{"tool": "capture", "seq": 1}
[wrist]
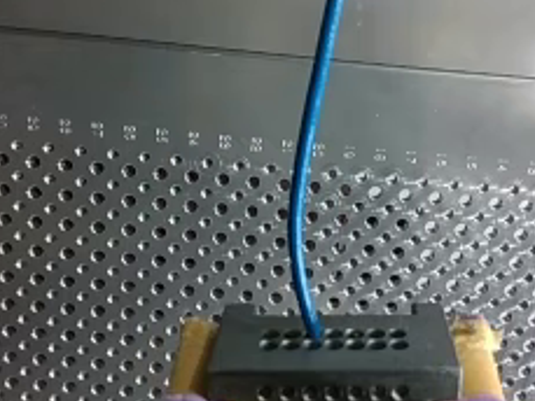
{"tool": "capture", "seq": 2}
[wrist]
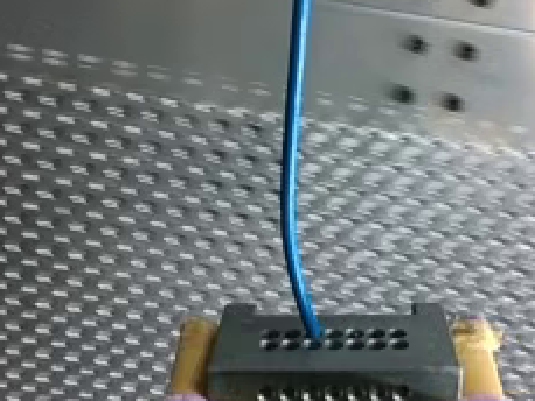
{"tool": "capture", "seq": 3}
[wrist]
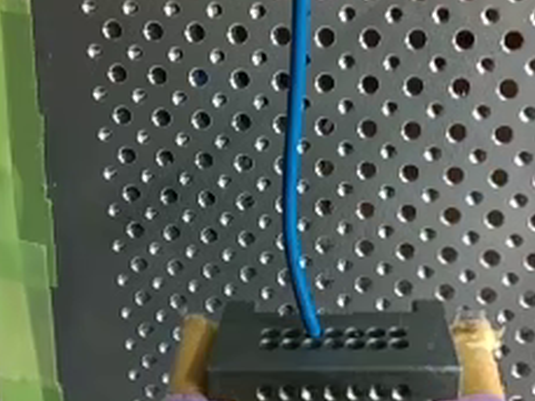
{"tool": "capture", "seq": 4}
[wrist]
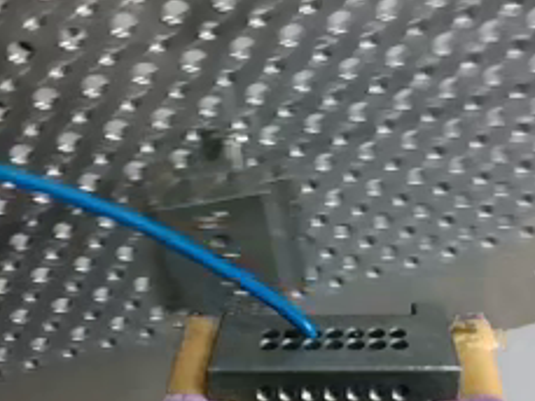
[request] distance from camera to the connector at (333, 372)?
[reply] About 10.7cm
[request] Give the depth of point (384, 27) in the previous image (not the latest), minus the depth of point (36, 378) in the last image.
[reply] -6.2cm
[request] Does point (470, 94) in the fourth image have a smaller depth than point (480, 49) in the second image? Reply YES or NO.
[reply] YES
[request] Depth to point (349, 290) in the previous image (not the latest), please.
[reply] About 34.6cm
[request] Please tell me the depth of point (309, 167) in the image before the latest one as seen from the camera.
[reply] About 33.1cm
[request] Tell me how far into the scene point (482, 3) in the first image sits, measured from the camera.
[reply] About 42.0cm
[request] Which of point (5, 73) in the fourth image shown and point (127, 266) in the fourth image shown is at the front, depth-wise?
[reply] Point (5, 73) in the fourth image shown
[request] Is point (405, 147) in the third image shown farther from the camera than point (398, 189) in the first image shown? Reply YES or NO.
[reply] NO
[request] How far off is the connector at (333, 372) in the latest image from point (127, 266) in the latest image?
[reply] About 23.5cm
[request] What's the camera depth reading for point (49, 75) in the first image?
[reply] About 45.1cm
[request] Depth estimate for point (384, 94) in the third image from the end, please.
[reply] About 42.0cm
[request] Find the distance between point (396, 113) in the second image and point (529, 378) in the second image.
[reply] About 22.0cm
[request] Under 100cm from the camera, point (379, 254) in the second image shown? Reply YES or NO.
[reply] YES
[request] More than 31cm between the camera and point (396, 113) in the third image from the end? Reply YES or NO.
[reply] YES
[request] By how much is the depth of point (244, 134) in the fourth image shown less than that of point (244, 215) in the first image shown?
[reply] 16.8cm
